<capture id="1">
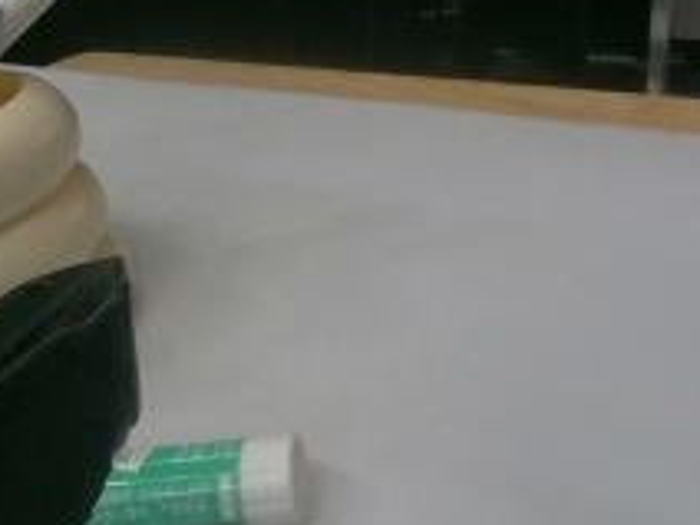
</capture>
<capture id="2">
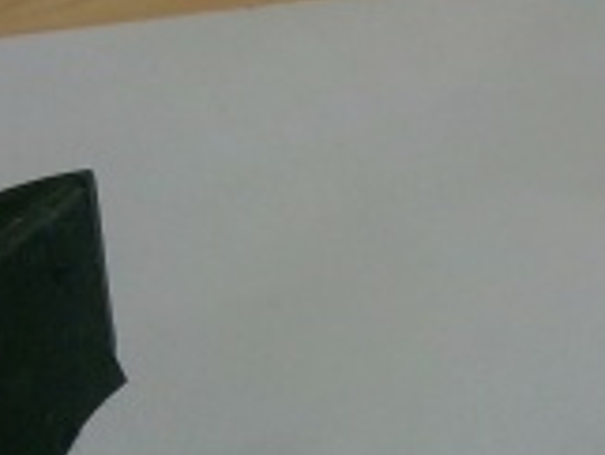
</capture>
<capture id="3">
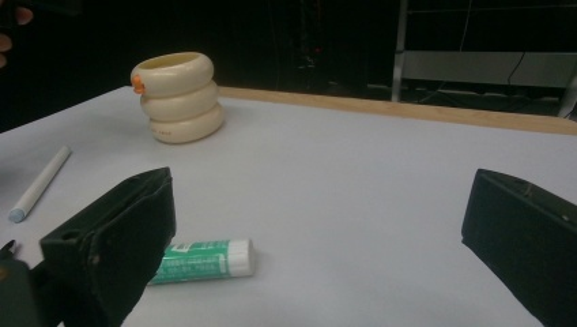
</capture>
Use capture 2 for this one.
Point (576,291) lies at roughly 252 mm from the camera.
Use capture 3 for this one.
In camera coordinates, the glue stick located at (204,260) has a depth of 199 mm.
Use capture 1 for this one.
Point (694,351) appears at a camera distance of 239 mm.
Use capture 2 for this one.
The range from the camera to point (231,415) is 225 mm.
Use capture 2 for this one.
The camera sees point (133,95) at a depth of 343 mm.
